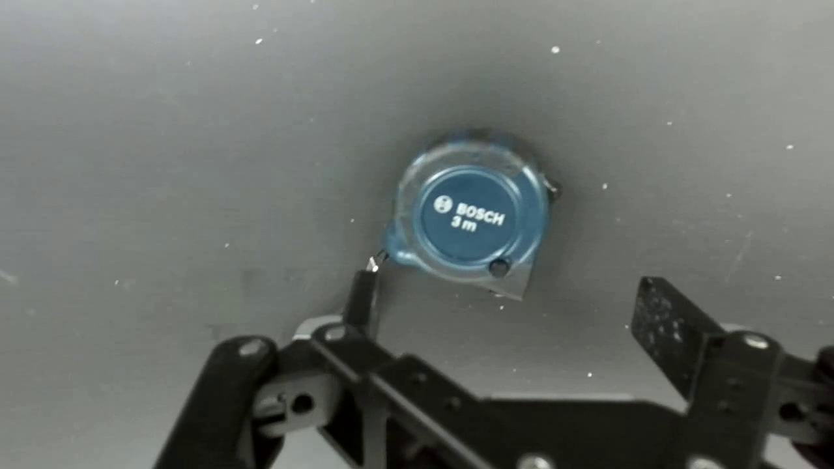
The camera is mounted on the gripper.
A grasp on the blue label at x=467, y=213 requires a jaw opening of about 3.6 centimeters.
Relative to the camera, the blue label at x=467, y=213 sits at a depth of 18.1 centimeters.
